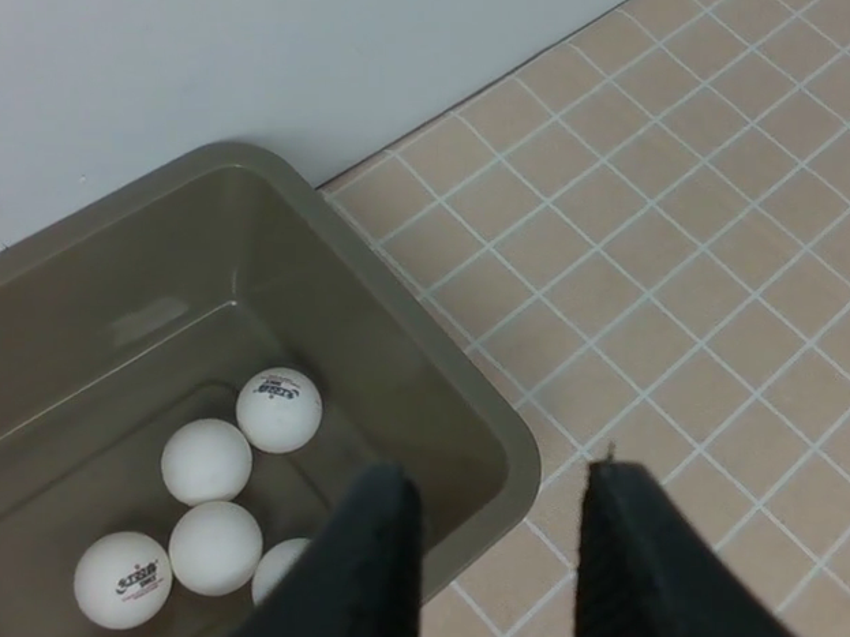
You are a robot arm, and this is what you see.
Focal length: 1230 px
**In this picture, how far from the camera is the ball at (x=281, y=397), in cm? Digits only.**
56.9

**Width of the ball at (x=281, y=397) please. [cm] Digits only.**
3.9

